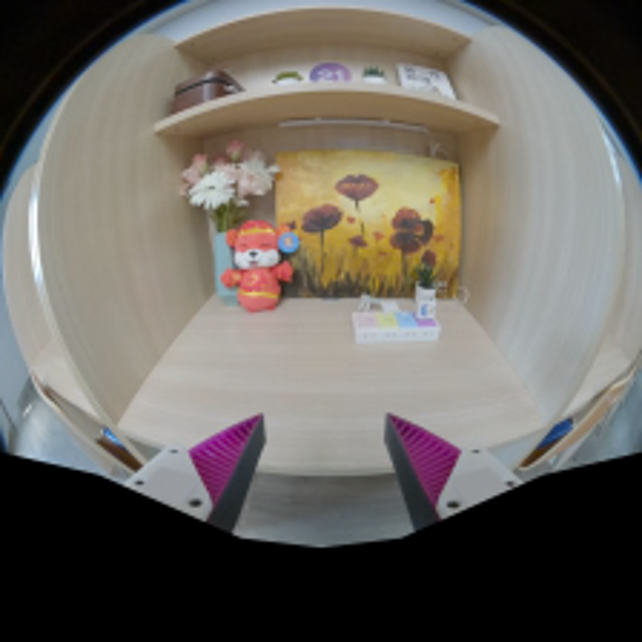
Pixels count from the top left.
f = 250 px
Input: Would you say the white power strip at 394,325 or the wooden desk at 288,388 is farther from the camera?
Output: The white power strip is the more distant one.
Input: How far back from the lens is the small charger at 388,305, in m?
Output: The small charger at 388,305 sits about 0.565 metres away.
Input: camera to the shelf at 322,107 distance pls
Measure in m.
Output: Roughly 0.408 metres.
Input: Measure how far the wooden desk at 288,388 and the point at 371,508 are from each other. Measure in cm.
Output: They're about 81.2 centimetres apart.
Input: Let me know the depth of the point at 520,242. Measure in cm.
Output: Roughly 35.3 centimetres.
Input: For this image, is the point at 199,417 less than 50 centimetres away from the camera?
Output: yes
